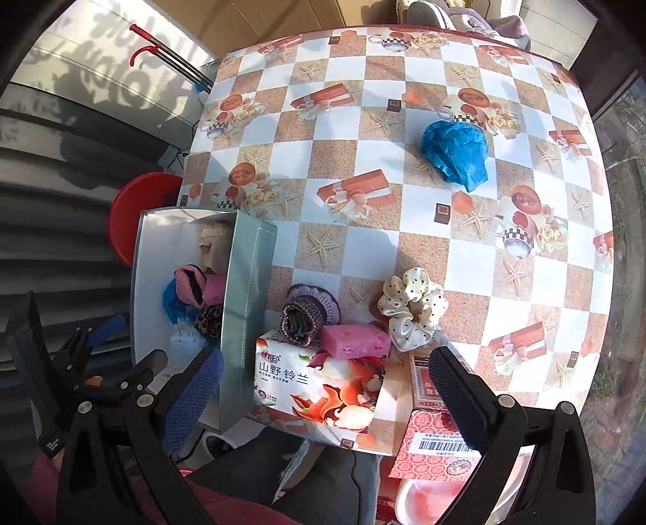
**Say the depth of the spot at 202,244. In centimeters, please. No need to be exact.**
Depth: 32 centimeters.

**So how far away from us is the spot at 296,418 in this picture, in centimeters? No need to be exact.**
Depth: 33 centimeters.

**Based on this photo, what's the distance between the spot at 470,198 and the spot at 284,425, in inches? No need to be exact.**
Approximately 17 inches.

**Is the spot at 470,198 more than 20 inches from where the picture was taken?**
No.

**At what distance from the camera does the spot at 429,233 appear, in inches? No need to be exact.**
11 inches or so.

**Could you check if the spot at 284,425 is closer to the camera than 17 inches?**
Yes.

